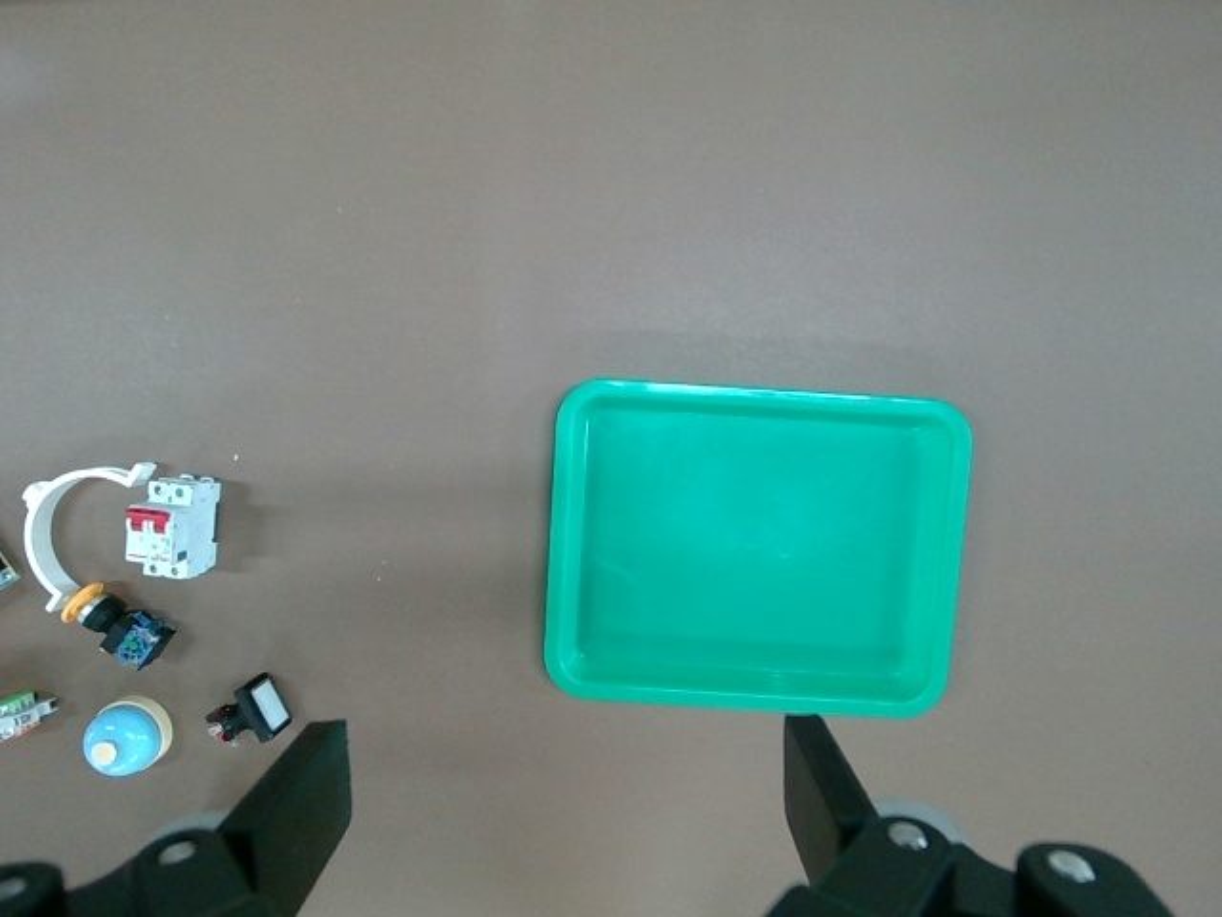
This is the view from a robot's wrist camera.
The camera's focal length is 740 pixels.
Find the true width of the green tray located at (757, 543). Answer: 33.0cm
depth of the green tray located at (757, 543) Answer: 62.0cm
